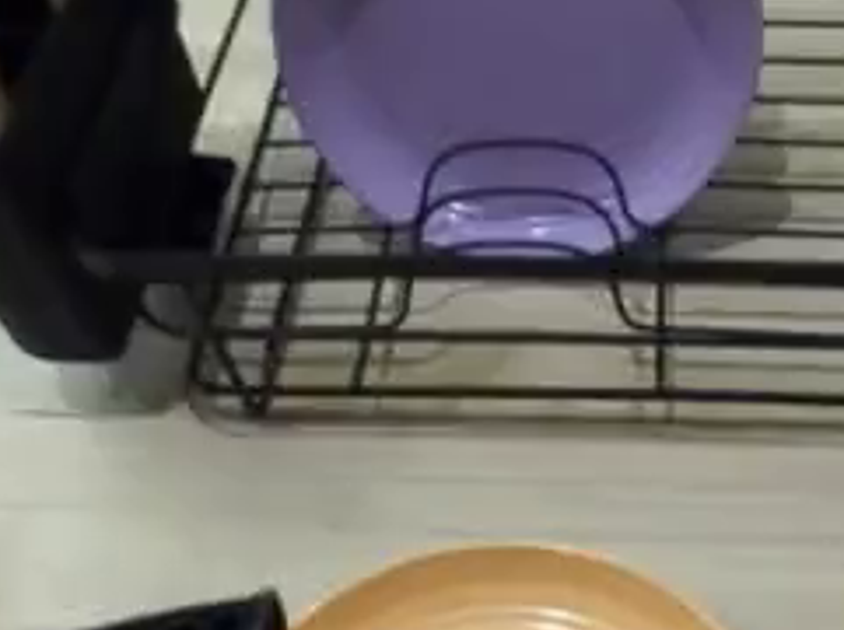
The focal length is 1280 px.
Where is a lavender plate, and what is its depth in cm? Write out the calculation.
Pixel: (520, 15)
Edge pixels: (281, 64), (758, 64)
Apparent span = 758 - 281 = 477 px
Real span ~ 17.3 cm
Distance from the camera = focal length * real span / apparent span = 1280 * 17.3 / 477 = 46.4 cm
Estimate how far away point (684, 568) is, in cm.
43.4
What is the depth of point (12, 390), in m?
0.494
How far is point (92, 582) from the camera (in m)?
0.442
